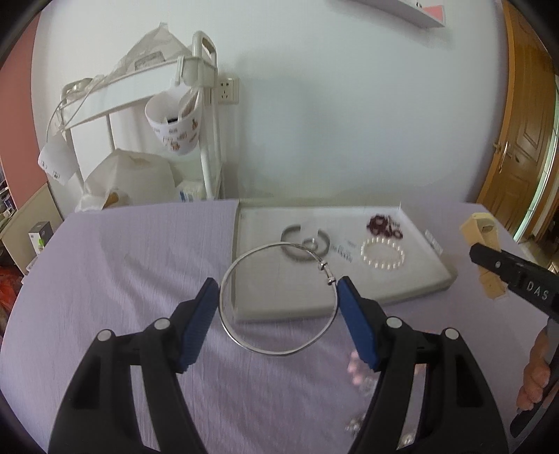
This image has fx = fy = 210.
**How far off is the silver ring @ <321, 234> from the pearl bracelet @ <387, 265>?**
approximately 4.2 in

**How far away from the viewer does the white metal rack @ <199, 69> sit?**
approximately 11.5 in

